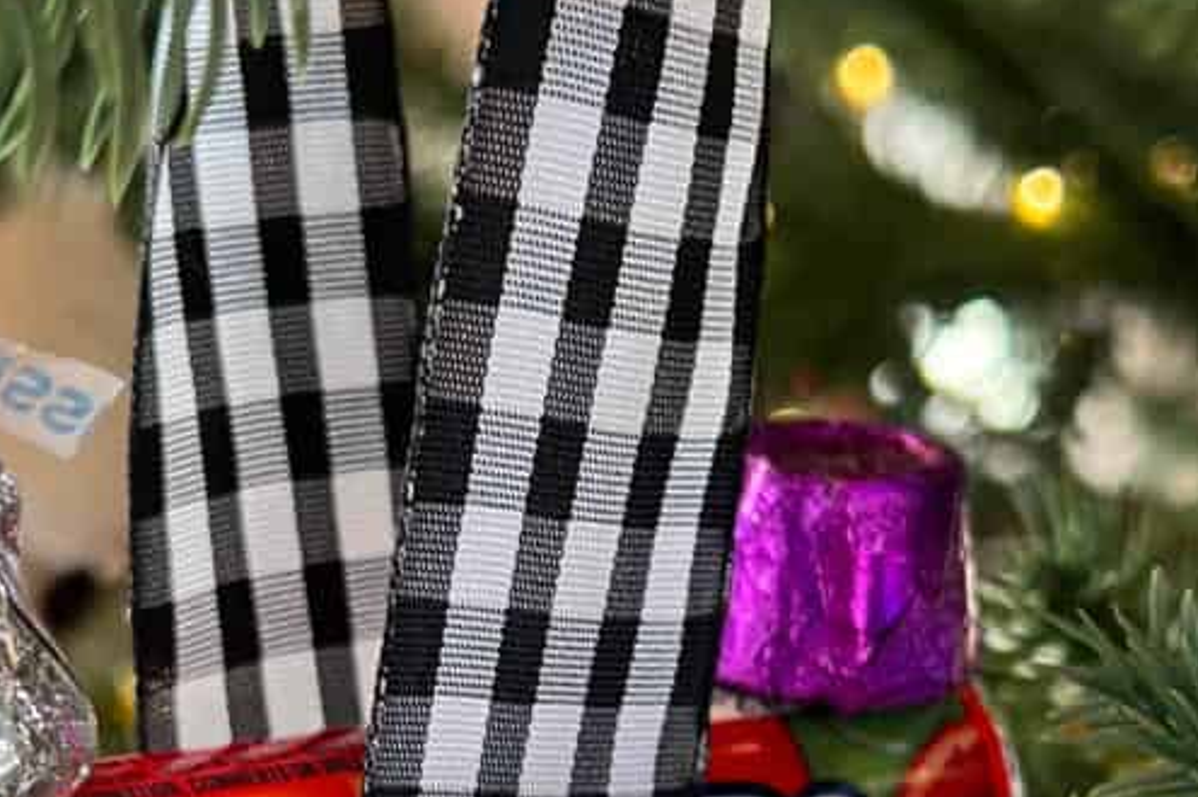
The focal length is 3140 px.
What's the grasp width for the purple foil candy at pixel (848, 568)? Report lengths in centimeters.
1.8 centimetres.
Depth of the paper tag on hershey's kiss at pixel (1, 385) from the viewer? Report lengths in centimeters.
20.5 centimetres.
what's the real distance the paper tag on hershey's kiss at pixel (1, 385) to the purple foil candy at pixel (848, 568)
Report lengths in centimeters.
5.6 centimetres.
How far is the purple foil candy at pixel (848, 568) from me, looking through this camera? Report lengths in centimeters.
19.1 centimetres.
